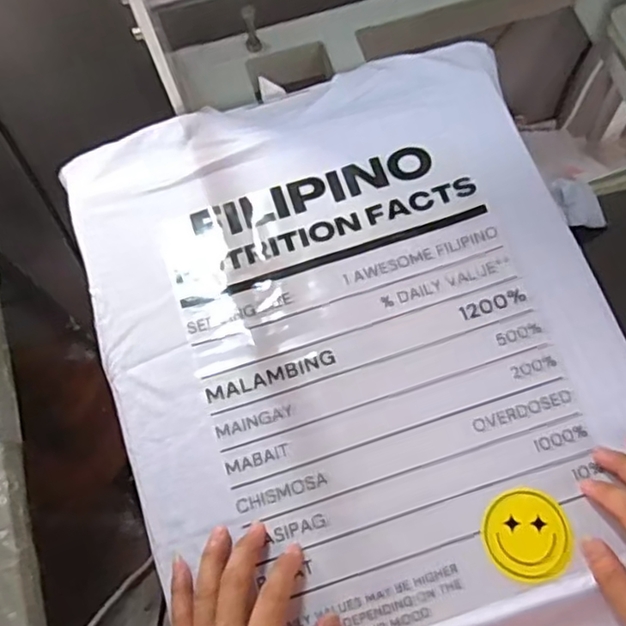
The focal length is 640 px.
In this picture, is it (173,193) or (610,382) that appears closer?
(610,382)

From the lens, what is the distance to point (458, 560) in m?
0.46

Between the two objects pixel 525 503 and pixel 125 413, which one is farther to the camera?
pixel 125 413

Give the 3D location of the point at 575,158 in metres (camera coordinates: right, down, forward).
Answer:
(0.496, -0.284, 1.216)

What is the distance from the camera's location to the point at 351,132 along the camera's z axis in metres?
0.61

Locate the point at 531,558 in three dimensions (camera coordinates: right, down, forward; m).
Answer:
(0.161, 0.182, 0.453)

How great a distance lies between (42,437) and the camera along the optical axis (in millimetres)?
1434

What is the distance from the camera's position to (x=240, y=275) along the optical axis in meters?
0.56

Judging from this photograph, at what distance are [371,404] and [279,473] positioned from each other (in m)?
0.09

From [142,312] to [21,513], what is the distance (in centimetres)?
27.0

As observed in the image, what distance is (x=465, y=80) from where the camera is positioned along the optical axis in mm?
620

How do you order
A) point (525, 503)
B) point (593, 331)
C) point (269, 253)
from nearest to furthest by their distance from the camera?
1. point (525, 503)
2. point (593, 331)
3. point (269, 253)

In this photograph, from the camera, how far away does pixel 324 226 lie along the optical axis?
57.5 cm

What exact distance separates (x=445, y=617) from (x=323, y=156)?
0.40 meters

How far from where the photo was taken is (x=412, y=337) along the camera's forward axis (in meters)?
0.53

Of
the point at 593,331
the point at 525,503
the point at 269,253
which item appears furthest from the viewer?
the point at 269,253

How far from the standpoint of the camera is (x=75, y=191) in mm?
617

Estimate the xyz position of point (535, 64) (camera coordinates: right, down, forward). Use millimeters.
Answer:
(439, -480, 1287)

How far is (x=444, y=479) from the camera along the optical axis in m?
0.48

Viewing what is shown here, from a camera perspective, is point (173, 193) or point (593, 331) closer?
point (593, 331)

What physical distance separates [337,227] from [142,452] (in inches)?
9.93

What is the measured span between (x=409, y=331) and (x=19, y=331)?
1092 millimetres

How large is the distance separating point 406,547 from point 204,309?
10.04 inches
